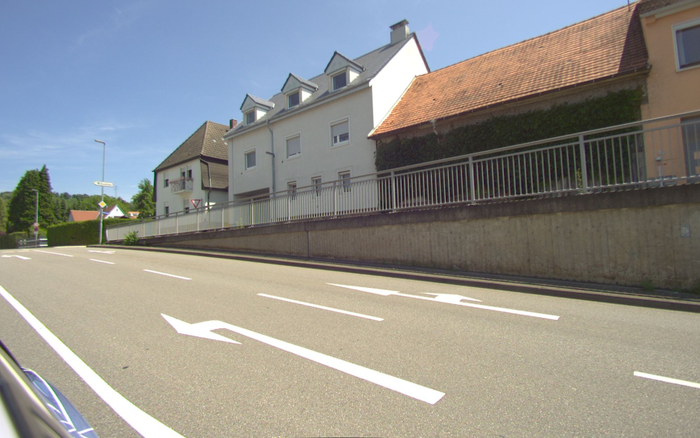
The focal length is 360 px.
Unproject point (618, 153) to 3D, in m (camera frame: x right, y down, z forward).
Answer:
(9.61, -2.21, 12.77)

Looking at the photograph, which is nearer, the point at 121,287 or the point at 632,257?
the point at 632,257

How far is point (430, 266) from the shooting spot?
9978 mm

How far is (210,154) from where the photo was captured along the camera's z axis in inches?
1233

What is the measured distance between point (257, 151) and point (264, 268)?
50.4 feet

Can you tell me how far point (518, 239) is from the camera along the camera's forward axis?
851cm

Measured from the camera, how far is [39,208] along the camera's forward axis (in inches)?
2512

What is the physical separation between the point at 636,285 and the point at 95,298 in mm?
10769

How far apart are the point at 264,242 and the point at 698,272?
504 inches

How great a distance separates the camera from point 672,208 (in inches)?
265

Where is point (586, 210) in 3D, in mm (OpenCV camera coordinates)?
(5039, -138, 7567)

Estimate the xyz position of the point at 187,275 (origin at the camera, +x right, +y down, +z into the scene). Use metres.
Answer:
(-4.63, 1.65, 10.76)

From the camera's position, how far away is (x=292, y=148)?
23576 mm

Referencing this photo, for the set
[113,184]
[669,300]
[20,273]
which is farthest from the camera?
[113,184]

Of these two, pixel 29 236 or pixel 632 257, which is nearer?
pixel 632 257

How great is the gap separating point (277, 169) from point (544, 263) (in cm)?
1893

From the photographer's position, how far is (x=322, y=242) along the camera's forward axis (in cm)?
1275

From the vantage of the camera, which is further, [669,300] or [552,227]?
[552,227]

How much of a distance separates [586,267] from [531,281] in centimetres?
109

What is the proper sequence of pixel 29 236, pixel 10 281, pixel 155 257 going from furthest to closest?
pixel 29 236
pixel 155 257
pixel 10 281

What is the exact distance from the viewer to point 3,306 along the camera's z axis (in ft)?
22.3

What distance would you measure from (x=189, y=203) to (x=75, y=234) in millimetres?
22298

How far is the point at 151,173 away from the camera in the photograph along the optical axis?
115 ft
